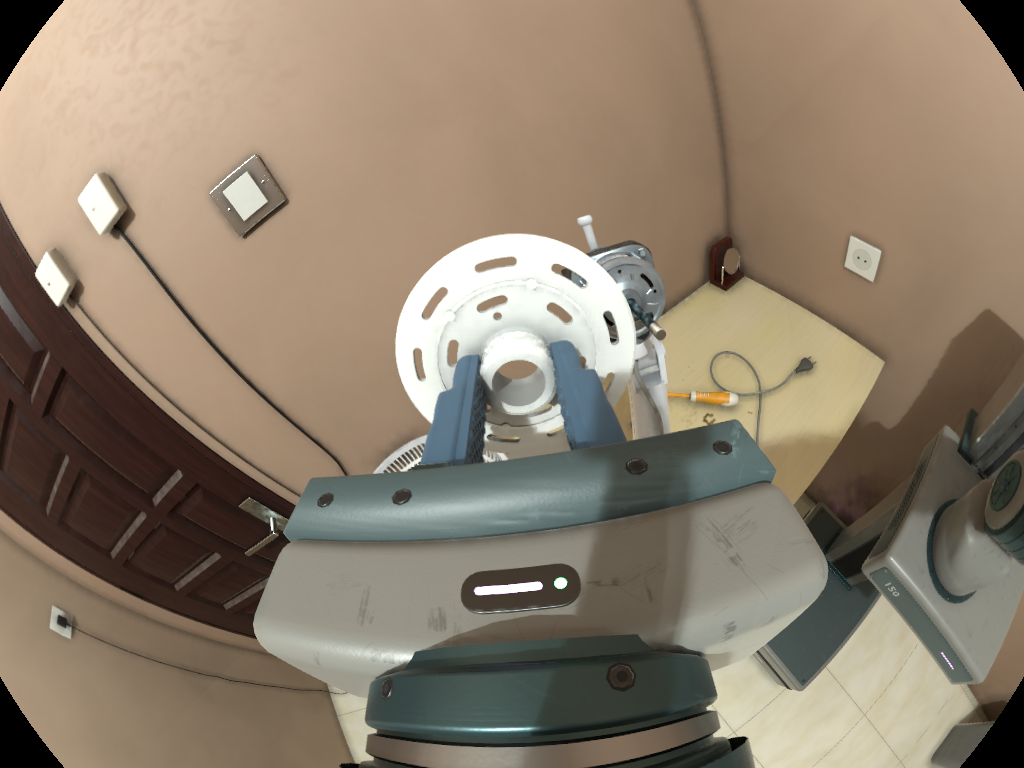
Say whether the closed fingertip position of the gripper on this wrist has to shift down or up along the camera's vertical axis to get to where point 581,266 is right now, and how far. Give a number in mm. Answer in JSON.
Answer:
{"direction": "up", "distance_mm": 43}

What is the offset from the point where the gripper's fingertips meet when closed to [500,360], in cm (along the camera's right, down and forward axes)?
(-0.7, -0.2, -1.9)

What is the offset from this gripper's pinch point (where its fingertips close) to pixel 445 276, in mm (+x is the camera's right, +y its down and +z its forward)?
(-31, -38, -17)

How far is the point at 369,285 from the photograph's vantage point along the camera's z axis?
514mm

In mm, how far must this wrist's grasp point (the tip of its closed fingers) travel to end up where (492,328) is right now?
21

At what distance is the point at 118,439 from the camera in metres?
0.375

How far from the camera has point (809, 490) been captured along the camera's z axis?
3.388 feet

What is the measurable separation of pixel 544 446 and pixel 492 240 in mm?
113

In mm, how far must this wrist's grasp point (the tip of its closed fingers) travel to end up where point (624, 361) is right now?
53

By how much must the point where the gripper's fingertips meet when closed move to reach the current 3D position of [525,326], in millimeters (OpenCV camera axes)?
(4, -18, -4)

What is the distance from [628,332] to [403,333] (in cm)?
10.6

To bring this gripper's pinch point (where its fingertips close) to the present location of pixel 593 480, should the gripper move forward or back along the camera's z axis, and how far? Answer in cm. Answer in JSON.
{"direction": "back", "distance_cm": 9.5}

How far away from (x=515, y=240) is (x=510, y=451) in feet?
0.371

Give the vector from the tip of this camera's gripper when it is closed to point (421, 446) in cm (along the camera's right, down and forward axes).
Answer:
(-19.0, 13.7, 54.7)

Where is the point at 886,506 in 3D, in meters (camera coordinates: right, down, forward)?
(0.895, 0.293, 0.470)

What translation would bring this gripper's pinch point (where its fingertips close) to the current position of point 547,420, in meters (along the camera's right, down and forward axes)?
(0.016, 0.027, 0.022)

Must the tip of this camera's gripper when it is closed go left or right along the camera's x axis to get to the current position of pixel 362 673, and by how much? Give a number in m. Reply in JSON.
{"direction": "left", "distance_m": 0.028}

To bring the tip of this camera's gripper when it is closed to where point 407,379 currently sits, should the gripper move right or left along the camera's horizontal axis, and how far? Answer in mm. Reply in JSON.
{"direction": "left", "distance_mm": 55}

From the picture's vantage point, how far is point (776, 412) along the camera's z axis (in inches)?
23.37

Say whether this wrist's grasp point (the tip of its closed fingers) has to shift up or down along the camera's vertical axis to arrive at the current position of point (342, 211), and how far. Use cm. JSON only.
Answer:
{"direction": "up", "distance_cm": 24.0}
